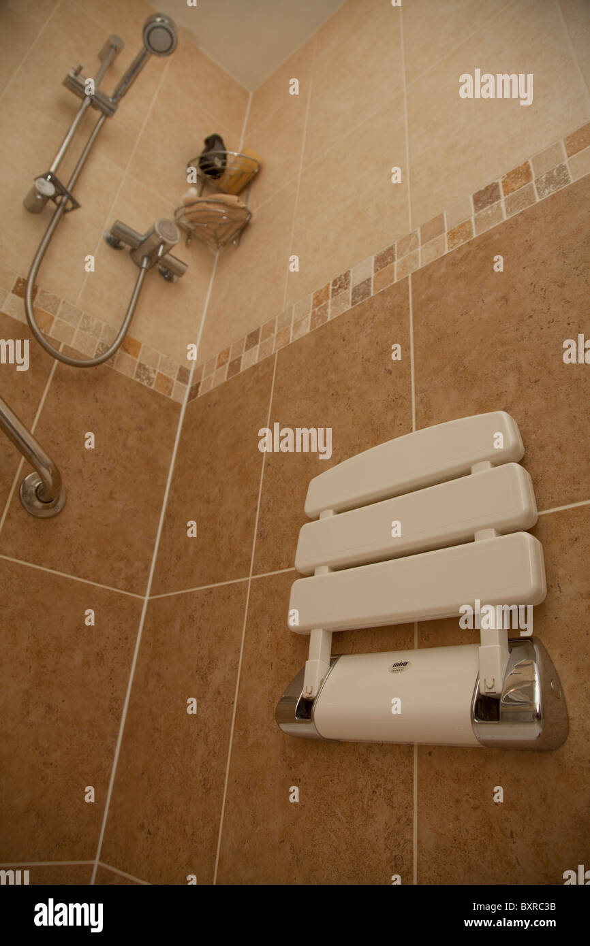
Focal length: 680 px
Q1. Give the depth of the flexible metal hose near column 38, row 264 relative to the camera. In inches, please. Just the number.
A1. 55.3

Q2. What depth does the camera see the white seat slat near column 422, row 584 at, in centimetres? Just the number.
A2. 90.7

